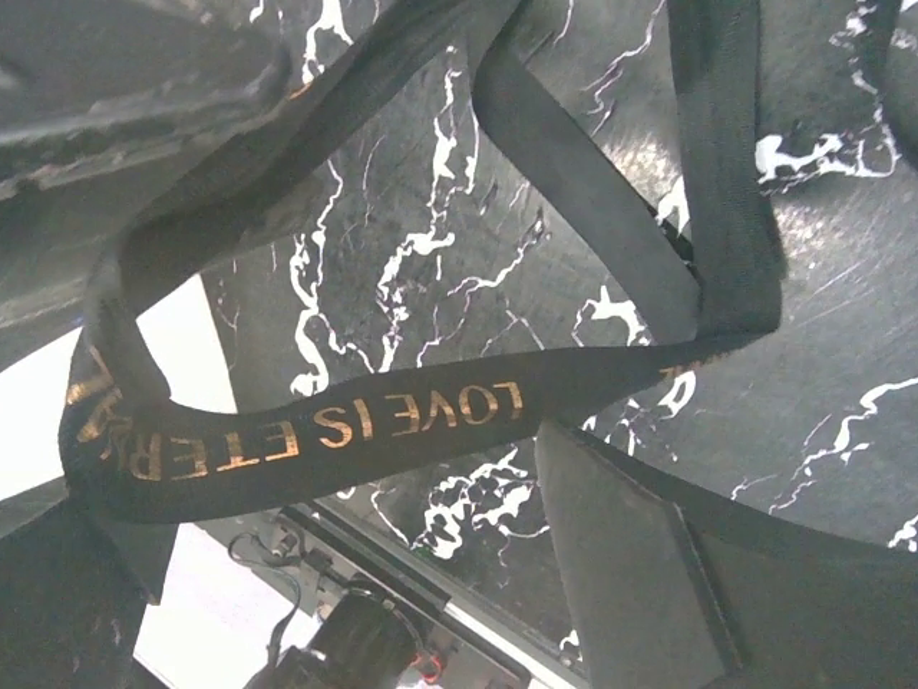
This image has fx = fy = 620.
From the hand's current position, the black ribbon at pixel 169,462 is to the left.
